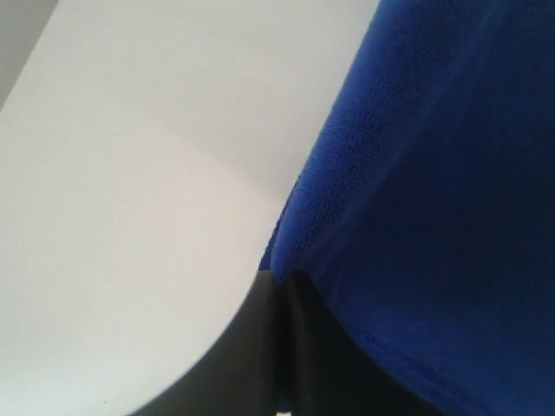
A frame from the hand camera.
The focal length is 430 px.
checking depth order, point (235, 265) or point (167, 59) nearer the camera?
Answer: point (235, 265)
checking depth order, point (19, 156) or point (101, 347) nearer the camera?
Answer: point (101, 347)
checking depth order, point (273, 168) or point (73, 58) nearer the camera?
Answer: point (273, 168)
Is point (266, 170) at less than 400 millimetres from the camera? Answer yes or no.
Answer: yes
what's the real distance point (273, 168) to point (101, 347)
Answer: roughly 154 millimetres
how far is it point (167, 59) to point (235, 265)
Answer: roughly 155 millimetres
